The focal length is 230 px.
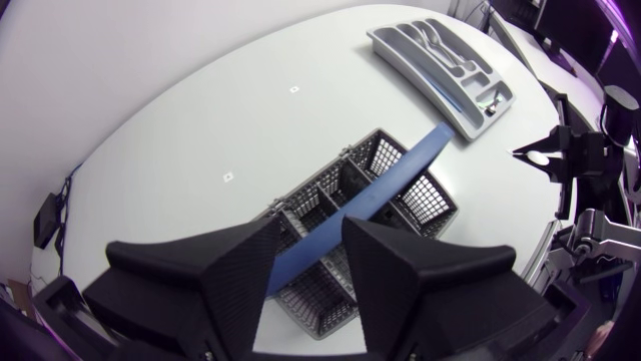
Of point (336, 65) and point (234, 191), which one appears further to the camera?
point (336, 65)

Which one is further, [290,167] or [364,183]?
[290,167]

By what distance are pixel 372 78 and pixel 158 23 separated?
54.7cm

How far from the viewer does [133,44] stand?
0.38m

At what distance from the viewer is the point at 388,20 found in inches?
23.74

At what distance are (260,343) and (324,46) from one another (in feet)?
2.18

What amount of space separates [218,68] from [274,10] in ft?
0.79

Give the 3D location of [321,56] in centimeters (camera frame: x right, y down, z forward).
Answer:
(2.5, -26.9, 52.6)

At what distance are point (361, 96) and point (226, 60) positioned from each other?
0.39m

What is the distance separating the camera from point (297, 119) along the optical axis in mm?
442

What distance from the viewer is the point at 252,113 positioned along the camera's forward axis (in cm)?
46.0

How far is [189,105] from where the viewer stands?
1.620ft

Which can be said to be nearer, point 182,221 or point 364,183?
point 364,183

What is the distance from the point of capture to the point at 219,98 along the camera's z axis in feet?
1.61

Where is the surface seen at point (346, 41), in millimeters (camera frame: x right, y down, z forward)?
(96, -333, 552)

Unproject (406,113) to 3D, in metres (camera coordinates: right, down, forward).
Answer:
(0.195, -0.102, 0.430)

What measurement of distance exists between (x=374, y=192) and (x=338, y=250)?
204 mm

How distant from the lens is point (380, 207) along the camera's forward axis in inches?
5.40

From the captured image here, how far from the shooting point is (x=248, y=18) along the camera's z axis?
53.5 centimetres

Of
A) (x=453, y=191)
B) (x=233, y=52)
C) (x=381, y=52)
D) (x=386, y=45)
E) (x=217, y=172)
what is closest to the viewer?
(x=453, y=191)

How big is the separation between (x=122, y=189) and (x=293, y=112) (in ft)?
1.49

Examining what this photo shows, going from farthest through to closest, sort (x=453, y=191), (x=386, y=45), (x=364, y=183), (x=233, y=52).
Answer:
(x=233, y=52), (x=386, y=45), (x=453, y=191), (x=364, y=183)

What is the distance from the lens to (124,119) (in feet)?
1.68
